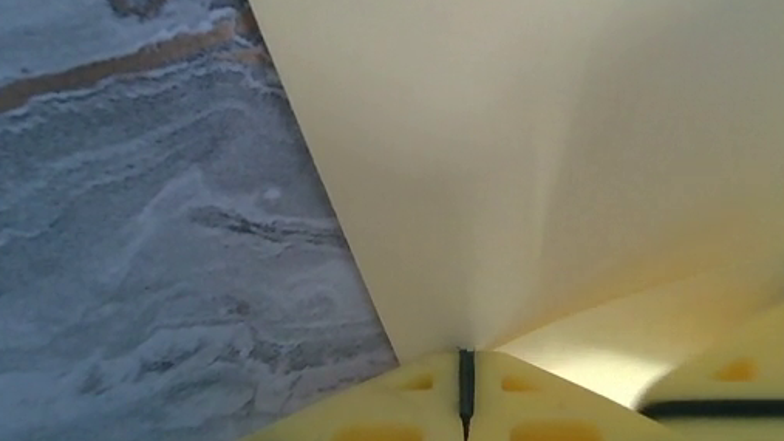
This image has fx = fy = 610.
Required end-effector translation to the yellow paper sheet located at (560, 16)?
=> right 1.3 cm / up 5.4 cm / forward 1.5 cm
